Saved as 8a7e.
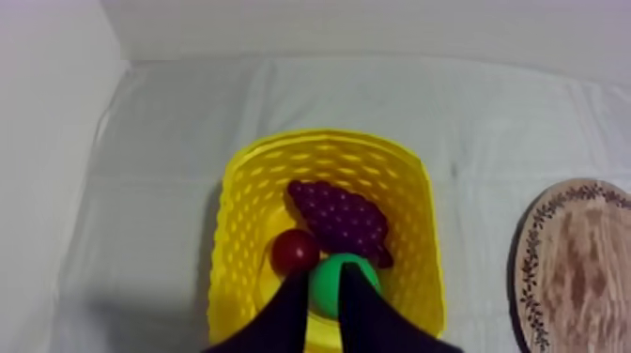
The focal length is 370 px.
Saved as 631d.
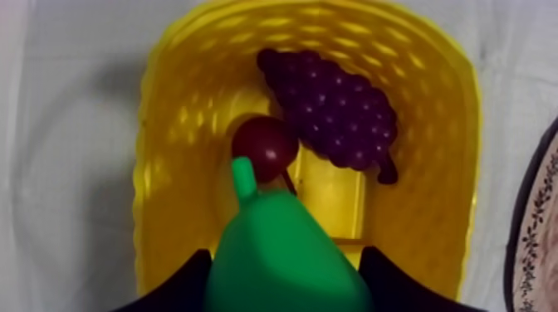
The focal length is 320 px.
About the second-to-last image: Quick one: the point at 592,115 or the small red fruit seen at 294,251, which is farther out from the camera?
I'd go with the point at 592,115.
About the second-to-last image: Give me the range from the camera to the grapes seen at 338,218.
About 0.367 m.
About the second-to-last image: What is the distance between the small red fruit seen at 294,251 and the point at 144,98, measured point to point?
It comes to 0.355 m.
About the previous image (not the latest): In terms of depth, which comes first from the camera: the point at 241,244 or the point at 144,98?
The point at 241,244 is closest.
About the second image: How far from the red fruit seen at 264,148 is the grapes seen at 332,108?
Estimated: 0.056 m.
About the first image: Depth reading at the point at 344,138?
Maybe 0.354 m.
